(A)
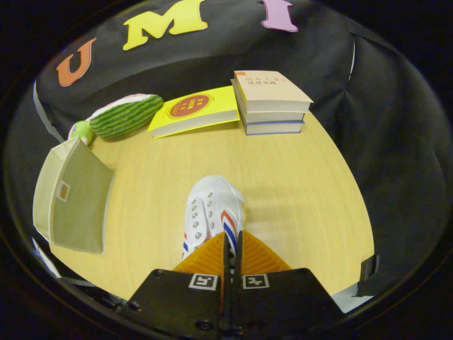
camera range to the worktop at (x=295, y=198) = 29.4 centimetres.
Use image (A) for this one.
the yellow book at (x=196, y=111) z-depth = 39.9 centimetres.
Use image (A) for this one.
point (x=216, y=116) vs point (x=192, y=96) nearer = Point (x=216, y=116).
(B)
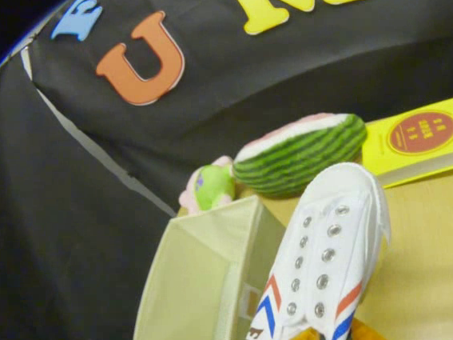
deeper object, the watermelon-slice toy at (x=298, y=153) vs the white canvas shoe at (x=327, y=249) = The watermelon-slice toy.
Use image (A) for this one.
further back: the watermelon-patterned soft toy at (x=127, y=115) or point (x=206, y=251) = The watermelon-patterned soft toy at (x=127, y=115).
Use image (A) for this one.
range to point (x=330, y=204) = 27.4 centimetres.
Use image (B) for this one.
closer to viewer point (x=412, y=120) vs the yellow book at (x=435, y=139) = The yellow book at (x=435, y=139).
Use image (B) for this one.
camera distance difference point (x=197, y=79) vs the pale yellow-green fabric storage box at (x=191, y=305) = 32.7 centimetres.
